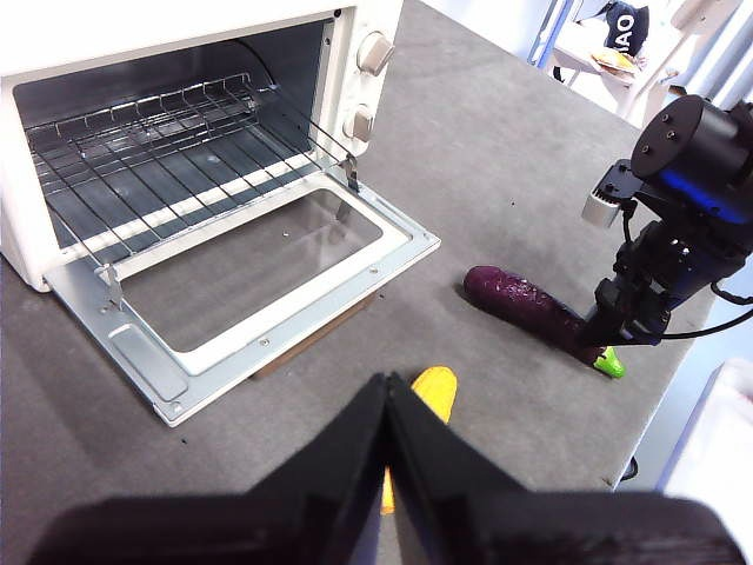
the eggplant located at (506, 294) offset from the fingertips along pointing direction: 36.5 cm.
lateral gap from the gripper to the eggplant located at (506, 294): 11.4 cm right.
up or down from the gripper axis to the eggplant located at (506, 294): Down.
